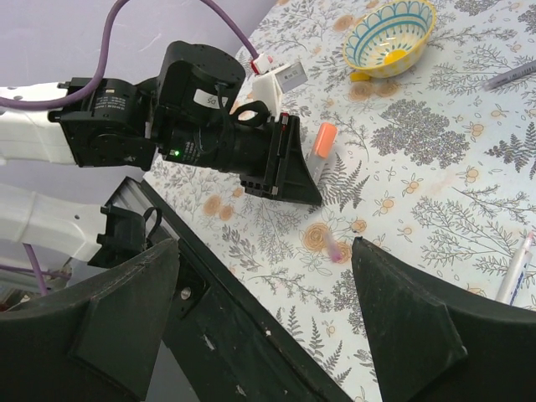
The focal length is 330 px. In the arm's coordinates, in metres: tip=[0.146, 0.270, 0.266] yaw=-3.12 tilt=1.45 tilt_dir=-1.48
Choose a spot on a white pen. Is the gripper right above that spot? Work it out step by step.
White pen: at (511, 285)
Going straight down, the gripper lands at: (403, 335)
Gap right in the image ≈ 0.102 m
Gap up in the image ≈ 0.030 m
Image right, in the arm's axes = (cos(yaw), sin(yaw)) = (cos(-3.12), sin(-3.12)) = (-1.000, -0.022)
Image up, in the arm's axes = (-sin(yaw), cos(yaw)) = (0.022, -1.000)
Move = gap right × image right + gap up × image up = 0.102 × (-1.000, -0.022) + 0.030 × (0.022, -1.000) = (-0.101, -0.032) m
Target = tip + move = (0.146, 0.270) + (-0.101, -0.032) = (0.045, 0.238) m
Length of the move = √((-0.101)² + (-0.032)²) = 0.106 m
Lined up (within 0.02 m)? 0.106 ≥ 0.02, so no
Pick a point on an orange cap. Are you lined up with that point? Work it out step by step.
Orange cap: at (327, 136)
Going straight down, the gripper lands at: (403, 335)
Gap right in the image ≈ -0.032 m
Gap up in the image ≈ 0.238 m
Image right, in the arm's axes = (cos(yaw), sin(yaw)) = (cos(-3.12), sin(-3.12)) = (-1.000, -0.022)
Image up, in the arm's axes = (-sin(yaw), cos(yaw)) = (0.022, -1.000)
Move = gap right × image right + gap up × image up = -0.032 × (-1.000, -0.022) + 0.238 × (0.022, -1.000) = (0.037, -0.237) m
Target = tip + move = (0.146, 0.270) + (0.037, -0.237) = (0.183, 0.033) m
Length of the move = √(0.037² + (-0.237)²) = 0.240 m
Lined up (within 0.02 m)? 0.240 ≥ 0.02, so no
